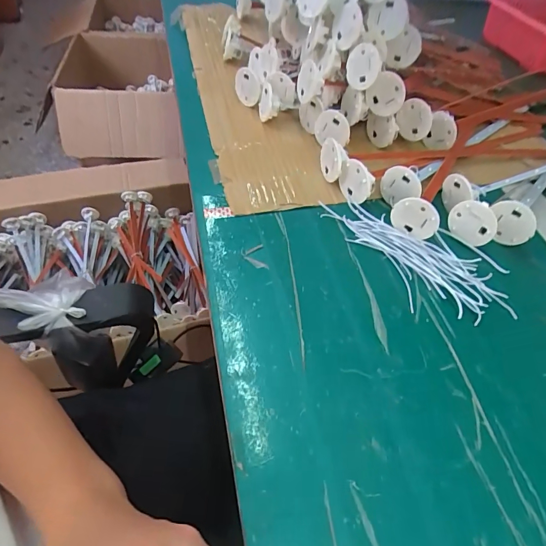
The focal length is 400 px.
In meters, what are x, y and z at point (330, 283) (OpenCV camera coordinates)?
(0.045, 0.008, 0.308)

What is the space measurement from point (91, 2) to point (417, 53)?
4.161 feet

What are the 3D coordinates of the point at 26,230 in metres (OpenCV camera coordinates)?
(-0.540, -0.094, 0.869)

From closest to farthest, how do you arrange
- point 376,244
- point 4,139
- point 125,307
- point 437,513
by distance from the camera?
point 437,513 < point 376,244 < point 125,307 < point 4,139

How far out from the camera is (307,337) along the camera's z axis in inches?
10.96

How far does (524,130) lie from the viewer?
1.483ft

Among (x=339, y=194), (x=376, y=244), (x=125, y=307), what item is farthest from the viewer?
(x=125, y=307)

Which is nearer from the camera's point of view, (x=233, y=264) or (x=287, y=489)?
(x=287, y=489)

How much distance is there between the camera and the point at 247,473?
0.734ft

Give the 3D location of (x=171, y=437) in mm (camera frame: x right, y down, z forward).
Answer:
(-119, 194, 467)

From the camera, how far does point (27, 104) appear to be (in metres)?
1.406

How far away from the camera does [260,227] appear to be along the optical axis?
337mm

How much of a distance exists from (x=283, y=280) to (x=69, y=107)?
111.8 centimetres

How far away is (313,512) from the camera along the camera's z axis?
215 millimetres

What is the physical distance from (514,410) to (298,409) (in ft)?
0.460

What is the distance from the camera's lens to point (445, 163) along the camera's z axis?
15.22 inches

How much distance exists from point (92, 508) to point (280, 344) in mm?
155

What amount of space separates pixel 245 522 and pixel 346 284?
0.173 m

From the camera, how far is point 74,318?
44.1cm

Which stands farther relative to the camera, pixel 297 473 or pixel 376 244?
pixel 376 244

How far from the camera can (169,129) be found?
3.760 ft

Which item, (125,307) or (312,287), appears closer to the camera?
(312,287)

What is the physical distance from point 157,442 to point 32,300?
0.213 metres
